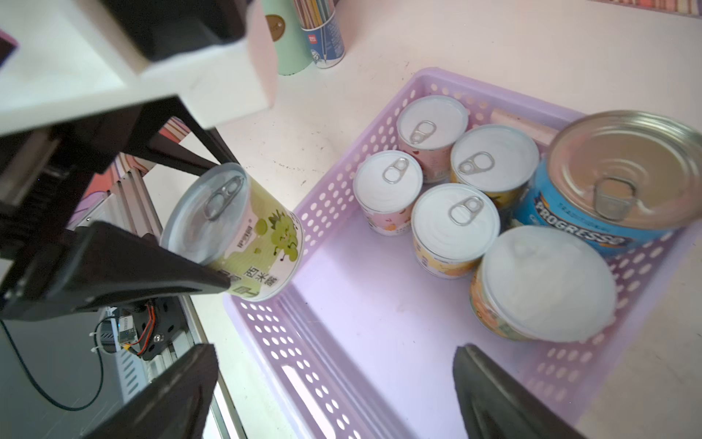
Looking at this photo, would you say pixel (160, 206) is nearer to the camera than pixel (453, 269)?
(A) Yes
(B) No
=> B
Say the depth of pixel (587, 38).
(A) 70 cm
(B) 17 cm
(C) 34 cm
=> C
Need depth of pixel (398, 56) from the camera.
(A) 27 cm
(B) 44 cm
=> B
